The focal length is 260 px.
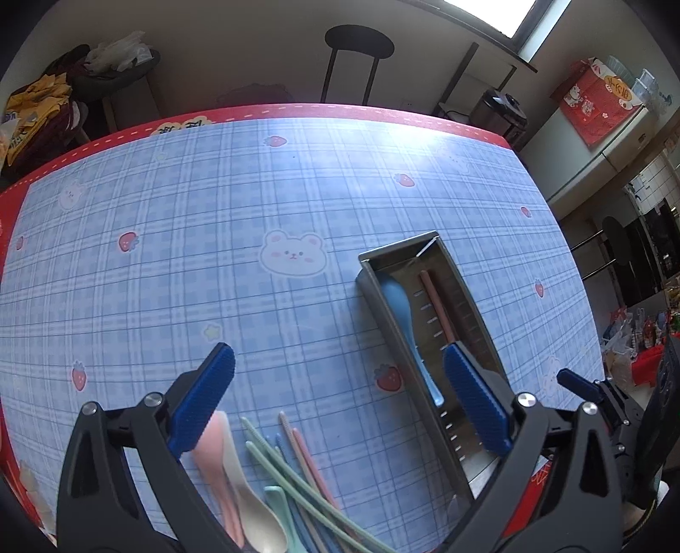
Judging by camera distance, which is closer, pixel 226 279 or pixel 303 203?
pixel 226 279

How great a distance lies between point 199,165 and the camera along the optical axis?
0.272 metres

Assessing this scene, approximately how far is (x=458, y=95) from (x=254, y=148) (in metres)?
1.378

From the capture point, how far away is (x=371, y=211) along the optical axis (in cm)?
30.0

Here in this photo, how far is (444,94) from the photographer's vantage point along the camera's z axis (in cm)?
109.6

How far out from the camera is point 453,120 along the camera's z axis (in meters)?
1.085

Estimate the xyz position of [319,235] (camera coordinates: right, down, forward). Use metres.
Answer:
(-0.021, -0.040, 0.272)

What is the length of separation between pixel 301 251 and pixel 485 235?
261mm

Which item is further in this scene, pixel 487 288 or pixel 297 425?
pixel 487 288

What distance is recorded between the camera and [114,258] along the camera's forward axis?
0.205 metres

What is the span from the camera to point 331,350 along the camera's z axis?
0.229m

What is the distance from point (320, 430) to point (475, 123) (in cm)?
139.7

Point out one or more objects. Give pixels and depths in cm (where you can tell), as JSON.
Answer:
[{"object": "pink spoon", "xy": [217, 450], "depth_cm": 15.9}, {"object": "pink chopstick", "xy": [435, 305], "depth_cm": 26.6}, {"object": "cream spoon", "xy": [255, 515]}, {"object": "blue spoon", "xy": [403, 314]}, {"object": "black stool", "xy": [359, 39]}, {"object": "long steel tray", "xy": [370, 272], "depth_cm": 22.0}]

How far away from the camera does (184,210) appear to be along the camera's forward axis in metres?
0.246

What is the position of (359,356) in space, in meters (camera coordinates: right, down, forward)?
(0.018, 0.076, 0.232)

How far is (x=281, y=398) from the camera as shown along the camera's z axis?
202mm

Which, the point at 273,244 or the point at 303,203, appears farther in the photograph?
the point at 303,203

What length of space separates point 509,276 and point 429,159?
218mm
